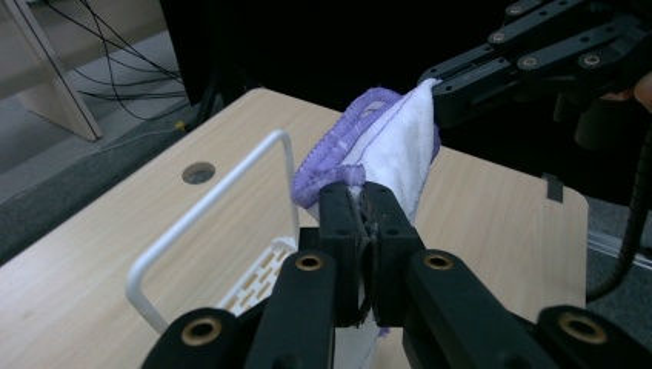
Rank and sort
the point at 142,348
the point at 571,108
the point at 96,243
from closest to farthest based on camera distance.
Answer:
the point at 571,108 < the point at 142,348 < the point at 96,243

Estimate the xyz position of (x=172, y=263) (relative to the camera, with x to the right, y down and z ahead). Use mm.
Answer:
(-182, 94, 394)

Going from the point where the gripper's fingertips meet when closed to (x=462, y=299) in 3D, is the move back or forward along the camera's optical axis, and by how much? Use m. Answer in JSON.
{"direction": "back", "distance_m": 0.058}

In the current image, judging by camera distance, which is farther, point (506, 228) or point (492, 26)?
point (492, 26)

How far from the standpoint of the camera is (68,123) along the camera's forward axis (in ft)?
5.113

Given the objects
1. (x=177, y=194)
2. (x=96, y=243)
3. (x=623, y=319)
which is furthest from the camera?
(x=623, y=319)

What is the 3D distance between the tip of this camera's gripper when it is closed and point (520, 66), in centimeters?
10.3

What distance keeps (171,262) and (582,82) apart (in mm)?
411

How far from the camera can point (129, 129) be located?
160.2 cm

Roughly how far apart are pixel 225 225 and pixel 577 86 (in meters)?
0.390

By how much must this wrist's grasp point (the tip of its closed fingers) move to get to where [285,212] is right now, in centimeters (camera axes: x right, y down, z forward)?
(-6.5, 3.1, 33.8)

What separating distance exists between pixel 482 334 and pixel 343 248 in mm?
34

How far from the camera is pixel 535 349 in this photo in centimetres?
4.4

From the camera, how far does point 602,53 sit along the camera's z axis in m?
0.136

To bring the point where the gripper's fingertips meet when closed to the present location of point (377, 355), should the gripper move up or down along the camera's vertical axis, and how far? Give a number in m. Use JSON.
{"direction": "down", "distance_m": 0.161}

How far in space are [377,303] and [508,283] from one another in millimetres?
374

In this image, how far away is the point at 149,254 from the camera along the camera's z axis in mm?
183

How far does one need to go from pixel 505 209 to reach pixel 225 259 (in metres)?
0.376

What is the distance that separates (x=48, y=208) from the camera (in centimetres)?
125.6

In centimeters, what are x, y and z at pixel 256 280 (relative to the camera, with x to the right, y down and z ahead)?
(-7.7, 10.6, 36.8)

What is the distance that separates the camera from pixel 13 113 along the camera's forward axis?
5.535 ft

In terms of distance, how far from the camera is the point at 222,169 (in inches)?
19.97

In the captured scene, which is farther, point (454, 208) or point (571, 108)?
point (454, 208)

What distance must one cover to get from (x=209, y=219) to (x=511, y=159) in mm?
964

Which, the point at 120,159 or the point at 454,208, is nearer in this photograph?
the point at 454,208

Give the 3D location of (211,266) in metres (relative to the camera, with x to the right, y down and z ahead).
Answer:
(-0.135, 0.096, 0.392)

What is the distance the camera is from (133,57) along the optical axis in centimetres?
201.1
